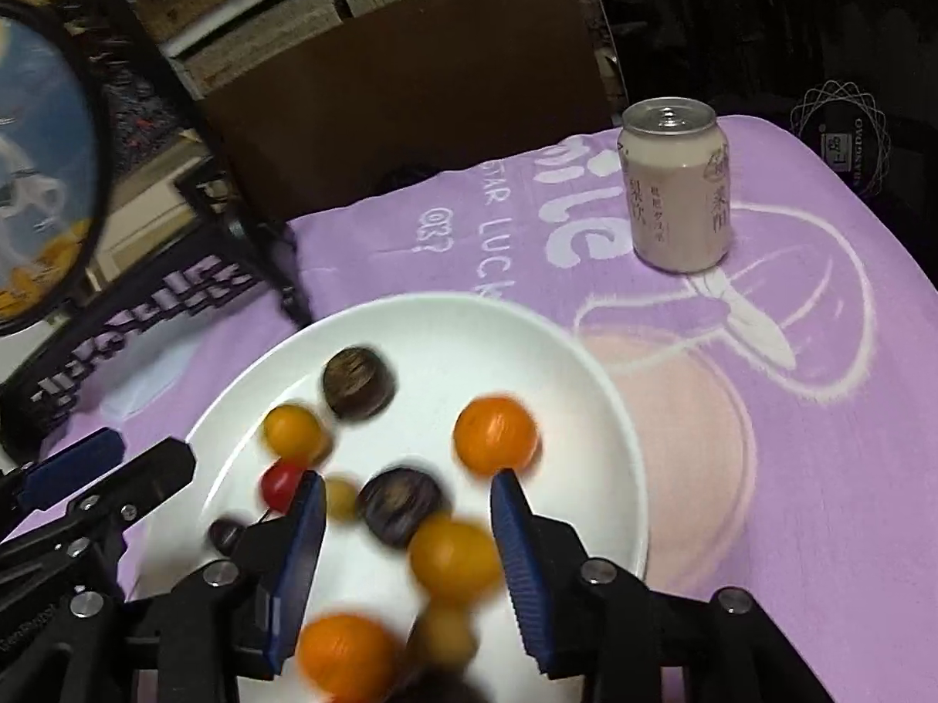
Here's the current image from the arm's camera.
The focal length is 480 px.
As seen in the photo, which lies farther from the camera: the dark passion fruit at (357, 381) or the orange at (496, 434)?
My answer is the dark passion fruit.
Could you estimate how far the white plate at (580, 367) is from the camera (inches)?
Approximately 8 inches.
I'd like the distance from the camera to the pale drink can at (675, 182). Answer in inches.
Looks like 8 inches.
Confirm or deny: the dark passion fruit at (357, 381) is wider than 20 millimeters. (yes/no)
yes
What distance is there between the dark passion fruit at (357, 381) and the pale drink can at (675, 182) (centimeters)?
Somewhere around 20 centimeters.
